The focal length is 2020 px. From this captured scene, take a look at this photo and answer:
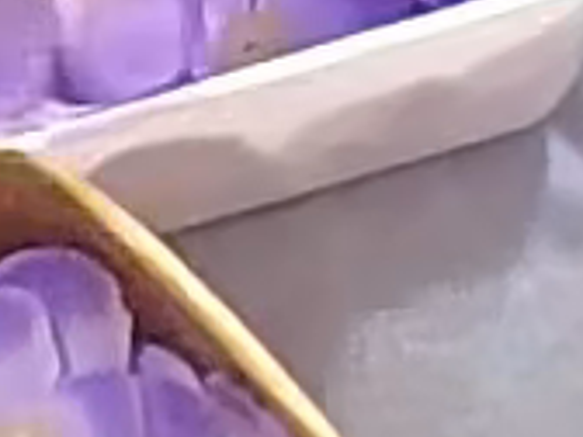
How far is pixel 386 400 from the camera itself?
1.161 ft

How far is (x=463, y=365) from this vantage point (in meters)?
0.35

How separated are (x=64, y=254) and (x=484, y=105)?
0.09 meters

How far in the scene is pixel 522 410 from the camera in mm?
351

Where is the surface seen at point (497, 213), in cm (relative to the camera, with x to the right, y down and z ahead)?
(3.7, -0.1, 36.2)

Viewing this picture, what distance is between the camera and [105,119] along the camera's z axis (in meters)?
0.31

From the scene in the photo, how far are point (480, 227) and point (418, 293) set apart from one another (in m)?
0.02

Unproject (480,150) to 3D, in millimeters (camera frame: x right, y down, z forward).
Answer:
(35, -12, 369)

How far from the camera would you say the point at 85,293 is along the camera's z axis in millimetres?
313

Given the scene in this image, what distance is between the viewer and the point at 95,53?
0.29 meters

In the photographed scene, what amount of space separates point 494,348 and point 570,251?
2.3 centimetres

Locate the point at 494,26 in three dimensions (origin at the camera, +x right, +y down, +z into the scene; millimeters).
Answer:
(32, -31, 319)

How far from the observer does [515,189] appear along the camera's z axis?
0.36 metres

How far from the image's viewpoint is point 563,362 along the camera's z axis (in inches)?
13.92

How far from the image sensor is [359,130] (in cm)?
34.6
